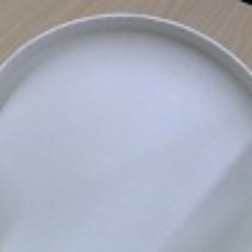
[request] how far away is the point at (1,221) from the camera in this shot
(in mm) Digits only.
[reply] 73
[request] Please tell me the depth of the cup near (123,164) as seen from the camera. (in mm) Digits only.
[reply] 77
[request] The point at (121,114) and the point at (214,6): how much farther off is the second one? (in mm) Digits only.
[reply] 497
[request] delta depth the point at (224,25) vs the point at (190,210)? (in mm) Digits only.
[reply] 477
[request] how far away is the point at (238,80) from the camera in this shot
(in mm) Digits only.
[reply] 82
[request] How far does the camera sit from the point at (121,147)? (in mm) Digits only.
[reply] 77
